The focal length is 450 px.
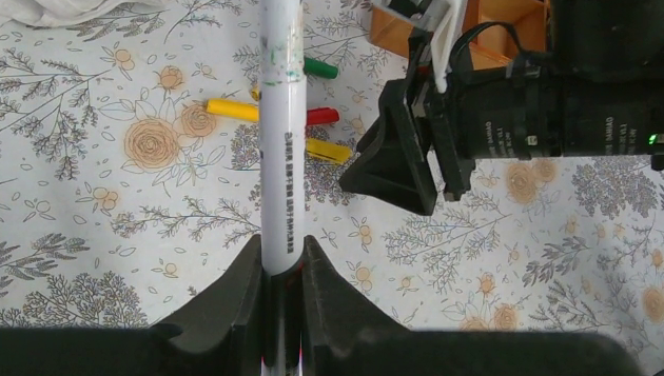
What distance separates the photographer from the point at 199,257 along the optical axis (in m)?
0.33

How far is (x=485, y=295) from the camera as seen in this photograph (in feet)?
1.43

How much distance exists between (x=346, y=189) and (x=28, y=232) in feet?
0.75

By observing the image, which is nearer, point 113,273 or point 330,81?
point 113,273

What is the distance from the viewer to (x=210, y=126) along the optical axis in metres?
0.35

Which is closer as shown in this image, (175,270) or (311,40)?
(175,270)

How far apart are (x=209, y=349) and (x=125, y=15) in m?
0.36

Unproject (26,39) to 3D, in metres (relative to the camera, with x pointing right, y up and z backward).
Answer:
(-0.217, 0.106, -0.301)

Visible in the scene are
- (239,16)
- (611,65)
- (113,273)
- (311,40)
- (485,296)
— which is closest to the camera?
(611,65)

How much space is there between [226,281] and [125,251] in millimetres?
239

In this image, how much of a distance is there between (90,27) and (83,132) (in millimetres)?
82

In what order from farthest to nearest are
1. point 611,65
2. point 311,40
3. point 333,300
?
point 311,40 → point 611,65 → point 333,300

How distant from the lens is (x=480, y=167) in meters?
0.47

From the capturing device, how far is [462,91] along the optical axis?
0.28 m

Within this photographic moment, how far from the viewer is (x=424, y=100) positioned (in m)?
0.26

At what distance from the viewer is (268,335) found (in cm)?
11.0

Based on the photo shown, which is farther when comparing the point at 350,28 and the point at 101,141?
the point at 350,28

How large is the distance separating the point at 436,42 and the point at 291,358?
7.85 inches

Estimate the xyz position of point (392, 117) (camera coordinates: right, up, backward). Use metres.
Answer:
(0.036, 0.043, -0.278)

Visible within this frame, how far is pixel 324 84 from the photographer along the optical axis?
0.40m

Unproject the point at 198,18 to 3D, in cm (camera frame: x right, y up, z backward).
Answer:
(-11.0, 14.0, -36.2)

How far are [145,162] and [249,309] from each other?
0.883ft

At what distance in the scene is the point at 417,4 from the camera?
23.3cm
